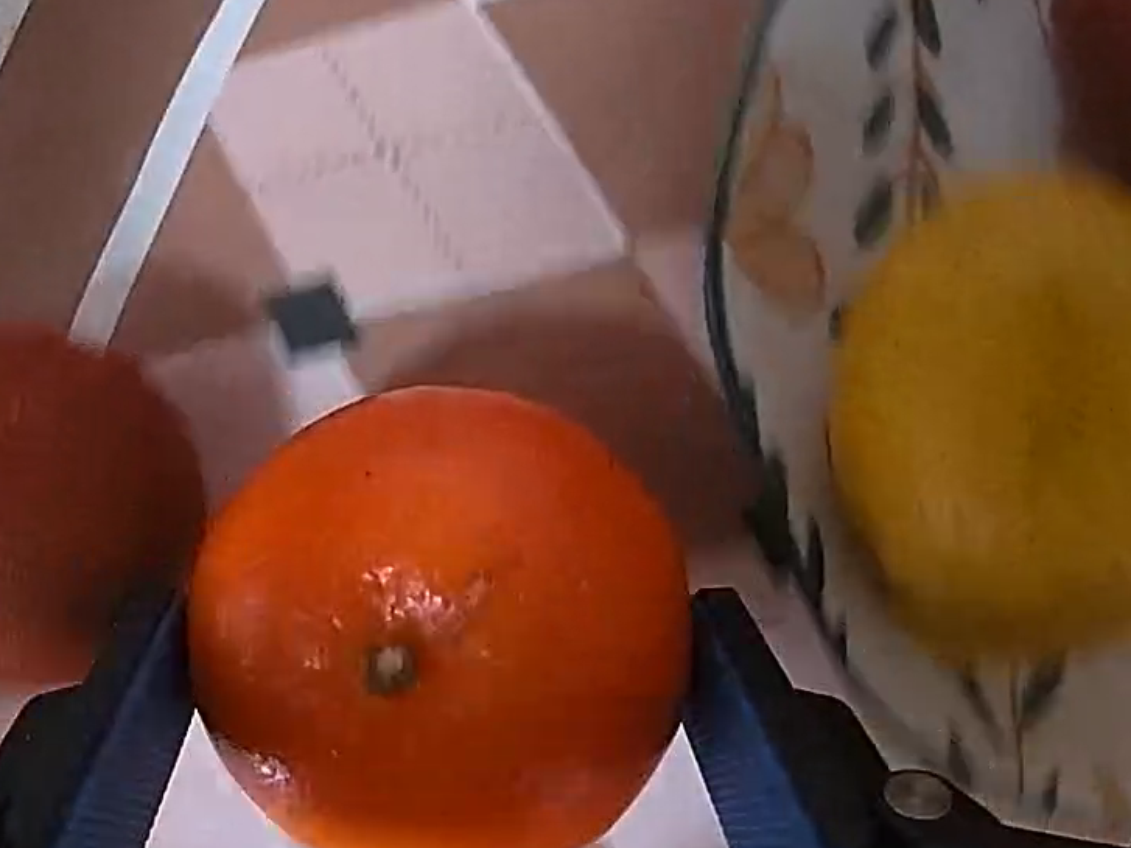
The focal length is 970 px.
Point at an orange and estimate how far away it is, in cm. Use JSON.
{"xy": [437, 632], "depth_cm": 9.1}
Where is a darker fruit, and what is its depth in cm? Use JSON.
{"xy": [17, 503], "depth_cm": 11.2}
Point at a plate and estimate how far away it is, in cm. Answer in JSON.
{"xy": [800, 111], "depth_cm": 11.8}
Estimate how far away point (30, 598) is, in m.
0.11
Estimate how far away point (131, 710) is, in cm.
8.8
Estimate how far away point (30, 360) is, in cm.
12.2
